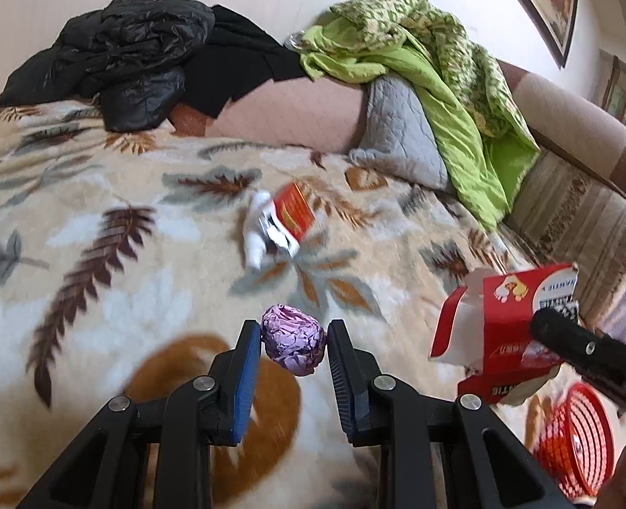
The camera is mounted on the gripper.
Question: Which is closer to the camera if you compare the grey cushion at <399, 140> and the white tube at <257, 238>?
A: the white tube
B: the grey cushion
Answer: A

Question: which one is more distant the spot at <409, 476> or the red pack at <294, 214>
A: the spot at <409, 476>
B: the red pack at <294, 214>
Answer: B

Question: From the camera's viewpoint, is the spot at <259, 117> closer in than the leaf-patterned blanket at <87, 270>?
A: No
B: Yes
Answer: A

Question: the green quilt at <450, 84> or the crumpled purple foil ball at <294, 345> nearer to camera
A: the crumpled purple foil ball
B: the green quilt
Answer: A

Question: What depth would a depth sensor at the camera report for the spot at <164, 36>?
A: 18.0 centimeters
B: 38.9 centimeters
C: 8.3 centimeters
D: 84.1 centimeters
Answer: B

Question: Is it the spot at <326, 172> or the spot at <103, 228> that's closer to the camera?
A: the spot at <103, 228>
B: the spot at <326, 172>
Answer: A

